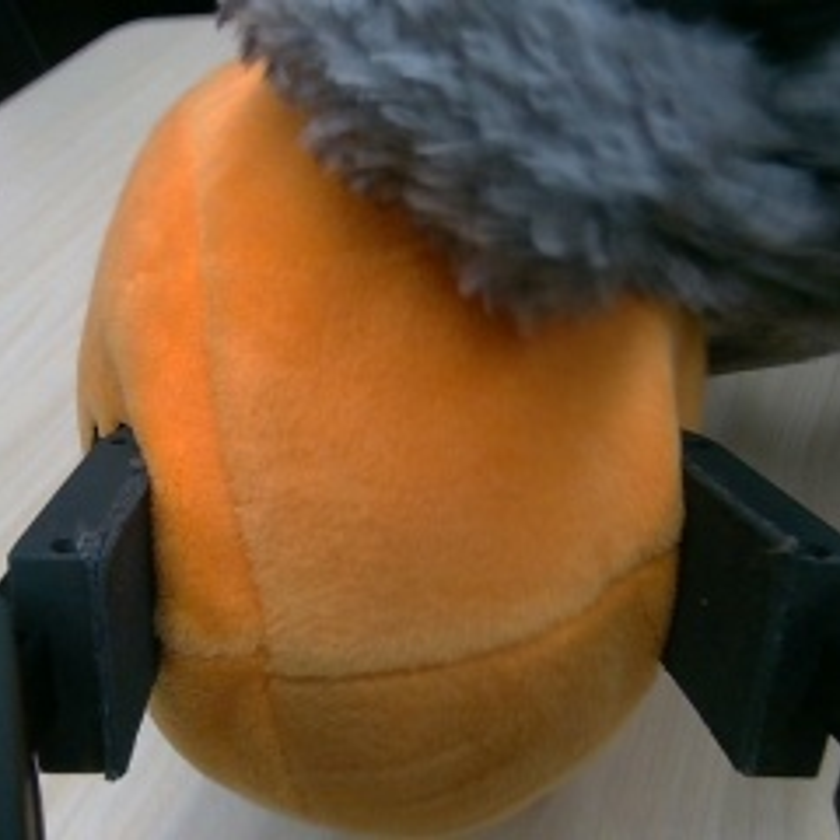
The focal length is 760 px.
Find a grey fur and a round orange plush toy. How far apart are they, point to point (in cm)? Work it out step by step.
Grey fur: pixel (831, 201), depth ≈ 8.1 cm
Round orange plush toy: pixel (411, 453), depth ≈ 7.6 cm
Offset across the image ≈ 5.3 cm
Depth offset = 8.1 − 7.6 = 0.5 cm
Distance = √(offset across the image² + depth offset²) = √(5.3² + 0.5²) = 5.3 cm
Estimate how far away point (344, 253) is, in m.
0.077
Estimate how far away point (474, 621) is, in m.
0.076
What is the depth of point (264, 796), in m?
0.083
